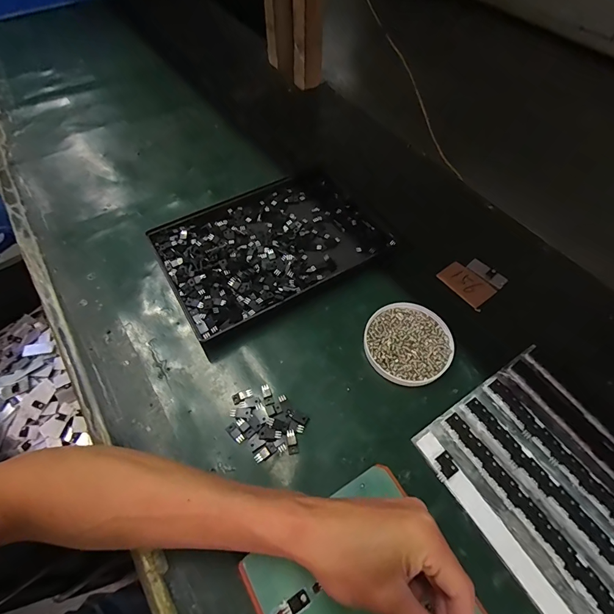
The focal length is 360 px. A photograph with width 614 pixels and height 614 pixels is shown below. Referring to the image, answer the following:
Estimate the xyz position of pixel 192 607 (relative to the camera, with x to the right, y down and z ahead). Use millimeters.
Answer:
(-93, 244, 294)

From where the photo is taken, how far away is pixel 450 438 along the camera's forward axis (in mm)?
363

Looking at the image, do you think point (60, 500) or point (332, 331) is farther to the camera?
point (332, 331)

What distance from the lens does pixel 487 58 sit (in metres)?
1.792

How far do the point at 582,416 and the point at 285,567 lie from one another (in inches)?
12.84

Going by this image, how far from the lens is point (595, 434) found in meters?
0.364

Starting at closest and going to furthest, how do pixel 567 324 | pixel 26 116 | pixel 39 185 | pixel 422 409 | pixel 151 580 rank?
pixel 151 580 < pixel 422 409 < pixel 567 324 < pixel 39 185 < pixel 26 116

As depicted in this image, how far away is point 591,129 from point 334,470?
7.029ft

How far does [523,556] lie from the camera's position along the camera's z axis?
12.10 inches

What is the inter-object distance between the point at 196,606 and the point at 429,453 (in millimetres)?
239

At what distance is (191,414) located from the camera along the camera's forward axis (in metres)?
0.381

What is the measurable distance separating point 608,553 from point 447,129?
210.4 cm

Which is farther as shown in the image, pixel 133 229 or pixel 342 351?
pixel 133 229

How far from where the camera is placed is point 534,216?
6.209 feet

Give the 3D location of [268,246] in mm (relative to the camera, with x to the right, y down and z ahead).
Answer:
(-53, -82, 492)

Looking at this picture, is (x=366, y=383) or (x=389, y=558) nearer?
(x=389, y=558)

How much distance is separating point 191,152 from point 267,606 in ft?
2.019

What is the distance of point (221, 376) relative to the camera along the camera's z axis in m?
0.408

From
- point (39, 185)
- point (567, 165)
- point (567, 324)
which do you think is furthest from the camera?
point (567, 165)

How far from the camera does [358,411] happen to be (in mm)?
384

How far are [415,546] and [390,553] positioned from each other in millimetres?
16

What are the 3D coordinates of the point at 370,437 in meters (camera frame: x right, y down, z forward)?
(0.065, 0.133, 0.369)
